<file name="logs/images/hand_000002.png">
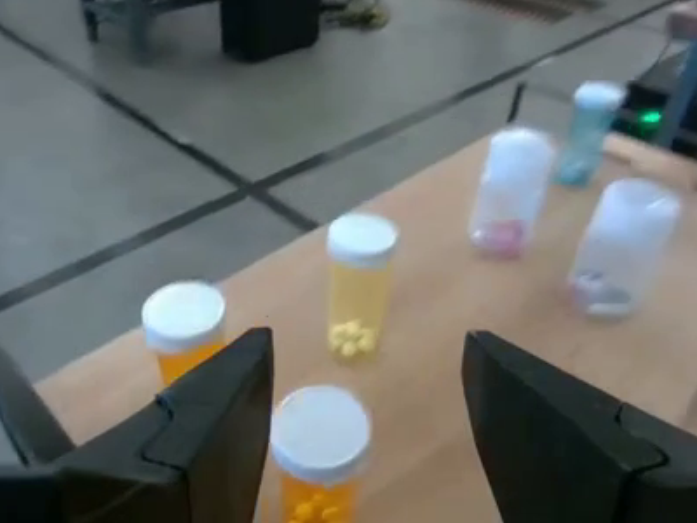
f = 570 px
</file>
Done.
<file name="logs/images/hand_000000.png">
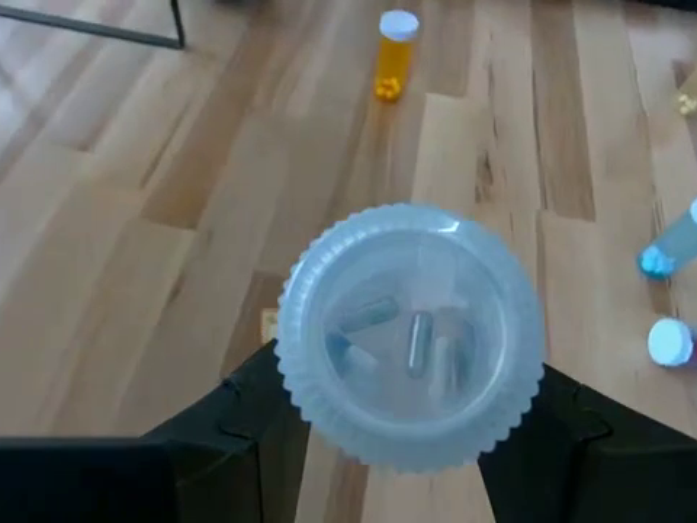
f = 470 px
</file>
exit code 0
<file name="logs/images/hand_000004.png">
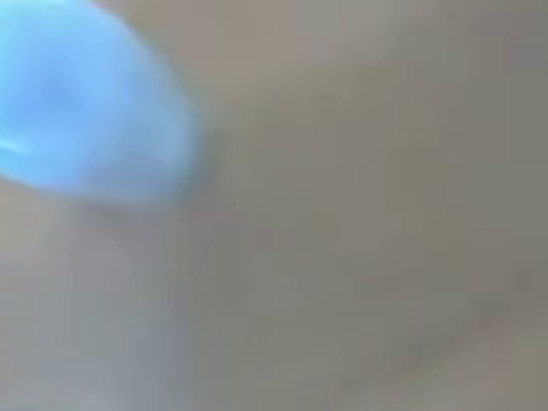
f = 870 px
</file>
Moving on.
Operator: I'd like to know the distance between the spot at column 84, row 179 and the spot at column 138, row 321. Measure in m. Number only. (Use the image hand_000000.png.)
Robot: 0.12
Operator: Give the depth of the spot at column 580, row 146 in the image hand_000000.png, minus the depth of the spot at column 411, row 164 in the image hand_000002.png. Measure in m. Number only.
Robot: -2.11
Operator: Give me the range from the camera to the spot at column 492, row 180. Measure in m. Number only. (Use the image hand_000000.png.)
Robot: 0.35
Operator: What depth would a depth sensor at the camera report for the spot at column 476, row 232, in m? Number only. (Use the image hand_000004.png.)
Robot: 0.19
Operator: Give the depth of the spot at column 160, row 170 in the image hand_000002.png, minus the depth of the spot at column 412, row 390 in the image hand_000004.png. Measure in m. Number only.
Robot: 2.13
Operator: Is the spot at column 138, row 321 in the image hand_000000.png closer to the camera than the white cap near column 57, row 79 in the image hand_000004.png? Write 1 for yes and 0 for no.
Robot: 0
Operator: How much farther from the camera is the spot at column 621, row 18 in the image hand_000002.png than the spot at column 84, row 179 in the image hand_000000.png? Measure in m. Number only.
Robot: 4.17
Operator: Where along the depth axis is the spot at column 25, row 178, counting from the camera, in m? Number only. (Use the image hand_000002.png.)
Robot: 2.20
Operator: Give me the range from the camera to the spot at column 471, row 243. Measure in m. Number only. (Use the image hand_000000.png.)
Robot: 0.07
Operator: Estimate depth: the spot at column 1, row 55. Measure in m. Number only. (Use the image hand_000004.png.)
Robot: 0.20
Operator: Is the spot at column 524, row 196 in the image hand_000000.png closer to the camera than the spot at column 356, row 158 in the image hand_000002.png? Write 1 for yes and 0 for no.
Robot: 1
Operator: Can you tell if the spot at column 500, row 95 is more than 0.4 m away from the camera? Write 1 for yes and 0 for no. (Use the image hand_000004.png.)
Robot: 0
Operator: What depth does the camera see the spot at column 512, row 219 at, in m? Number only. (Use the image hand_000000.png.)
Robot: 0.33
